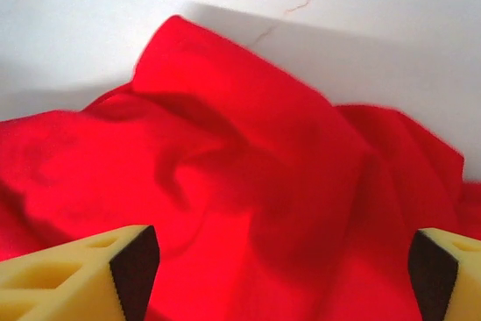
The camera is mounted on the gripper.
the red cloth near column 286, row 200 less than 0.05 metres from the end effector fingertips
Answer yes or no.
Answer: Yes.
